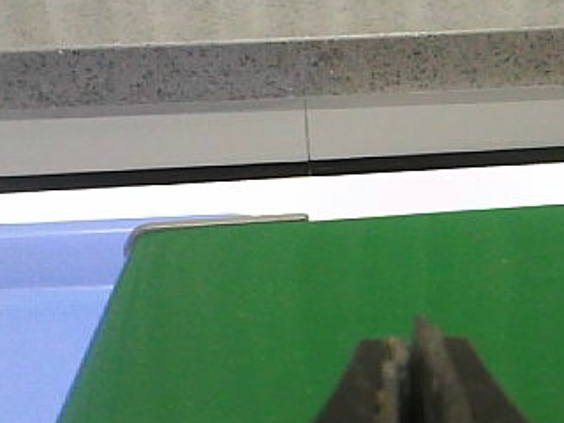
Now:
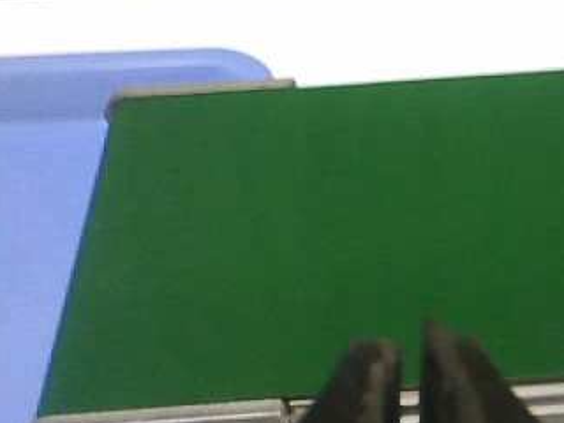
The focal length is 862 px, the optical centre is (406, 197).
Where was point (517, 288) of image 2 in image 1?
[530, 373]
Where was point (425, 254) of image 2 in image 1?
hidden
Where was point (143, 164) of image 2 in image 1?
[158, 280]
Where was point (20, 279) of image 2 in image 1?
[17, 418]
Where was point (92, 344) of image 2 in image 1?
out of view
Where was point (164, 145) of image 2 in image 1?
[180, 264]
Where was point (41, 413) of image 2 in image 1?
out of view
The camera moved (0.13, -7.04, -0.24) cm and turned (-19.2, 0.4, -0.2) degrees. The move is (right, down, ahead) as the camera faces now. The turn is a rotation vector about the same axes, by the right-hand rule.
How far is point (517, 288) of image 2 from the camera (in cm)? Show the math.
Same point in image 1: (530, 373)
Lens distortion: small
Corrected for the turn = (530, 373) rotated by (19.2, -0.4, 0.2) degrees = (522, 81)
Shift in y = 81 − 288 = -207 px
Pixels from centre = 81 − 197 = -116 px
Depth = (focal length × move down − pixels from centre × move ahead) ÷ shift = (862 × (-7.04) − (-116) × (-0.24)) ÷ (-207) = (-6068.48 − 27.84) ÷ (-207) = -6096.32 ÷ (-207) = 29.5 cm
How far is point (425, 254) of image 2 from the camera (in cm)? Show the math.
Same point in image 1: hidden, so can't triangulate
Depth ≈ 30.6 cm
